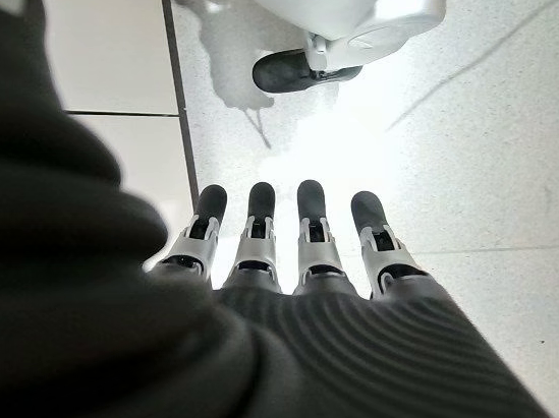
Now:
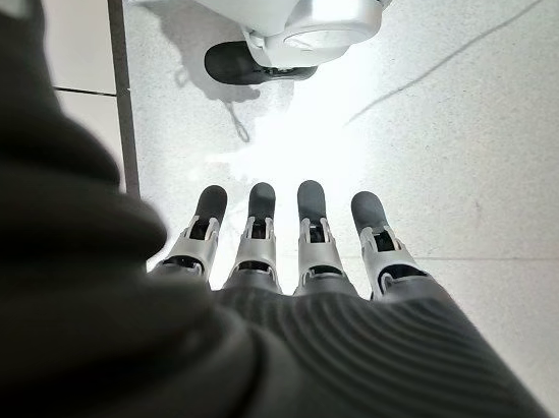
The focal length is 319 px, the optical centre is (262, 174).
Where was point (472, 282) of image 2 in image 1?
[548, 270]
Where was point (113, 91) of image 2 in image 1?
[176, 111]
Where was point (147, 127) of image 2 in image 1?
[203, 142]
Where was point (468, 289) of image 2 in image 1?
[544, 278]
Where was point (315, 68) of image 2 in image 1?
[360, 68]
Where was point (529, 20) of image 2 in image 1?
out of view
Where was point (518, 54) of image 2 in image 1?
out of view
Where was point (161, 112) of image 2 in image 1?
[215, 126]
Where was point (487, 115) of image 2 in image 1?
[548, 94]
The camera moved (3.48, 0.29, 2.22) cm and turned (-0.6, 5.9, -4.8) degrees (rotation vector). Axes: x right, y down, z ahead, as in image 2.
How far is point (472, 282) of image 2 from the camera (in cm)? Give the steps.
Same point in image 1: (548, 270)
Lens distortion: too large to triangulate
Depth by eye ≈ 62.9 cm
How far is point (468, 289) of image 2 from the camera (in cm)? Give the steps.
Same point in image 1: (544, 278)
Lens distortion: too large to triangulate
Depth by eye ≈ 63.1 cm
